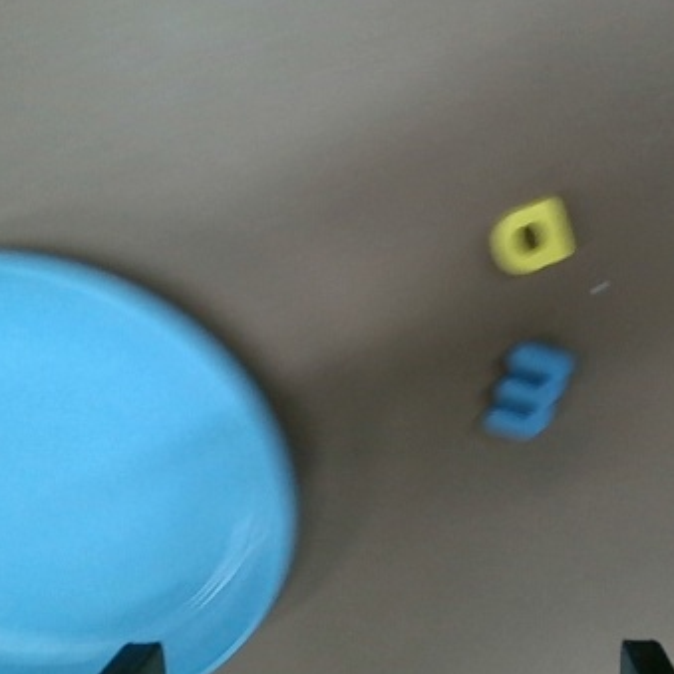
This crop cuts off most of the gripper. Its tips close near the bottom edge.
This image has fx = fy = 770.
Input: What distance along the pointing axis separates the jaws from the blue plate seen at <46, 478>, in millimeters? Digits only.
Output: 135
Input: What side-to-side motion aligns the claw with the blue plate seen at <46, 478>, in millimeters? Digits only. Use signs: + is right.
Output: -145
